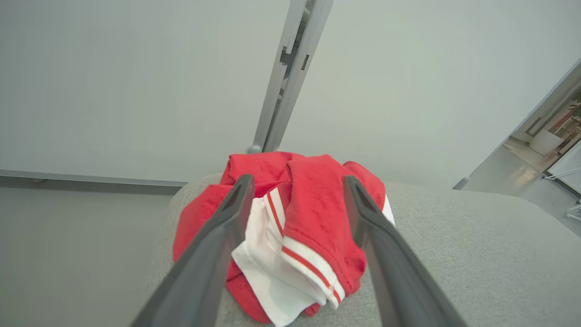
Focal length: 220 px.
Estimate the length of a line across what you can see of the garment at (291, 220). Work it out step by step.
Actual span ≈ 15.1 cm
Endpoints: (235, 298), (335, 161)
Span in pixels = sqrt((335 - 235)^2 + (298 - 161)^2) = 170 px
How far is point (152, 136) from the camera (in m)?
0.544
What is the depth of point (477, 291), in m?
0.280
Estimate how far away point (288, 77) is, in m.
0.544
